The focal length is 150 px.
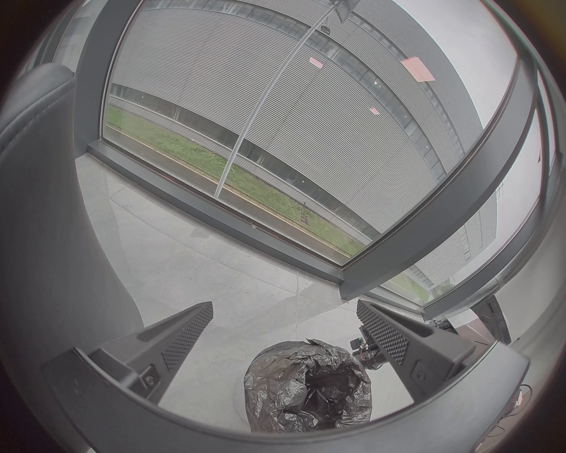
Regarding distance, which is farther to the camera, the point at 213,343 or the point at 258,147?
the point at 258,147

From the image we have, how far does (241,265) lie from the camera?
525 millimetres

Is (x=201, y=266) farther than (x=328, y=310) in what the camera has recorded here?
No

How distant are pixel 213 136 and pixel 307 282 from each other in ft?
2.171

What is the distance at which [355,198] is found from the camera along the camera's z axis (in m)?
0.535

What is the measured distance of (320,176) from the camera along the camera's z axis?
0.494m

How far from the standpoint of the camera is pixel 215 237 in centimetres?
53.2

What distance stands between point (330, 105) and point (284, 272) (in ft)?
1.975

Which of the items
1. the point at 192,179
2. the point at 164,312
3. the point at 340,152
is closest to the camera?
the point at 164,312

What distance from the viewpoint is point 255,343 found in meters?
0.371

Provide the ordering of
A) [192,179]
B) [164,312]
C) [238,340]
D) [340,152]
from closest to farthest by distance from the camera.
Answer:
[164,312] < [238,340] < [340,152] < [192,179]

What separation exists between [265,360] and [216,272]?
0.330 m

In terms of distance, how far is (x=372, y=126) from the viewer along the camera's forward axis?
372 mm

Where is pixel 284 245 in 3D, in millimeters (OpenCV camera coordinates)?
(9, 77, 648)

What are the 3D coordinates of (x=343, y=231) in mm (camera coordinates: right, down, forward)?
(260, 15, 633)

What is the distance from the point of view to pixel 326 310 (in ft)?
1.940

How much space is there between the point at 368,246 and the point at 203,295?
707mm

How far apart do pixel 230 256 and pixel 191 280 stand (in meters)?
0.159

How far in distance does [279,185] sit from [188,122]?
0.384m

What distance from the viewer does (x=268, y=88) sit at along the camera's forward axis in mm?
334

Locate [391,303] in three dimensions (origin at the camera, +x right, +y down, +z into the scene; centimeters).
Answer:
(79.0, 55.5, 90.2)

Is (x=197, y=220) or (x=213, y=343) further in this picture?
(x=197, y=220)

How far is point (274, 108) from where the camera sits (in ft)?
1.217
